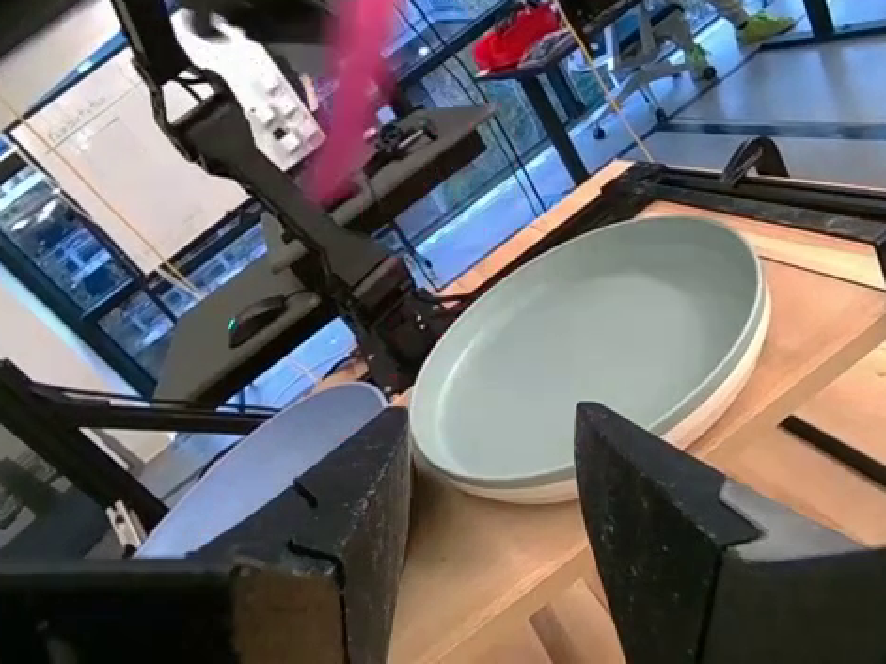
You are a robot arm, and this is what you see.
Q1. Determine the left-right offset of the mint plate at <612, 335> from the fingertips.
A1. right 79 mm

